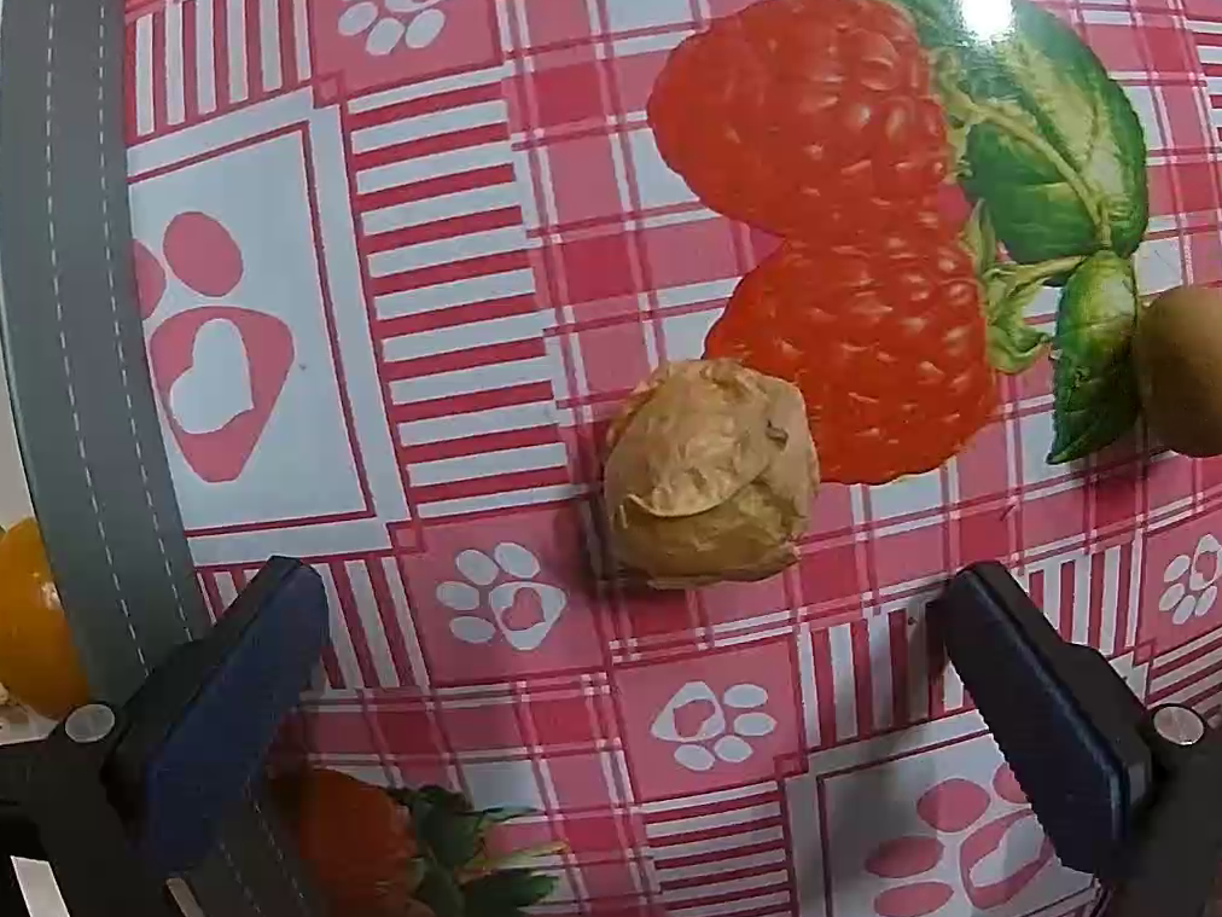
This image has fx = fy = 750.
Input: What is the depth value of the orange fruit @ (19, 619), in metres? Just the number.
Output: 0.078
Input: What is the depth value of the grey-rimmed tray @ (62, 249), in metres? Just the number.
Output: 0.085
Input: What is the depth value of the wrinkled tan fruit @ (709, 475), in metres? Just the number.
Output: 0.091
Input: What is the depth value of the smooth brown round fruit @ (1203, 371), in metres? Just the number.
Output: 0.091
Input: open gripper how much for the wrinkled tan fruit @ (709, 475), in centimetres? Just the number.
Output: 2.9
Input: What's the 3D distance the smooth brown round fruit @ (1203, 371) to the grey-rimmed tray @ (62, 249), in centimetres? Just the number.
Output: 17.3
